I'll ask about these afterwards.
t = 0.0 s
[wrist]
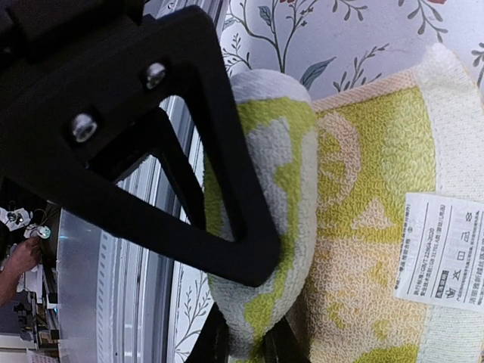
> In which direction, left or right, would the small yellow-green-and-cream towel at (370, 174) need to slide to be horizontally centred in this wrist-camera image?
left
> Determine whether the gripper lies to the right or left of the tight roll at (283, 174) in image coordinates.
left
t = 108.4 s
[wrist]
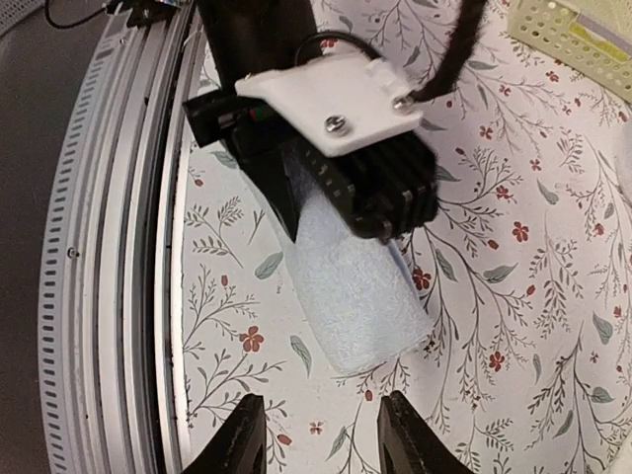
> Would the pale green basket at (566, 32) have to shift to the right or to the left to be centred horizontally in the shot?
left
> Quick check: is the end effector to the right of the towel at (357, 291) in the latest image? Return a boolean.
False
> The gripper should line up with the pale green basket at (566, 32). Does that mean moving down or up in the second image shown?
up
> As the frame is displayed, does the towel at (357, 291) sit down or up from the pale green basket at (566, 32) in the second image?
down
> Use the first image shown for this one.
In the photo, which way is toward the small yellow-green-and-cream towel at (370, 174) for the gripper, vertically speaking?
up
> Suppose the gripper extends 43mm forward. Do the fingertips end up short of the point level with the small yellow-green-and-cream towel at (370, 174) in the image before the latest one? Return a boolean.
False
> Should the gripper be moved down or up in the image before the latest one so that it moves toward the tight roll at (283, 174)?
up
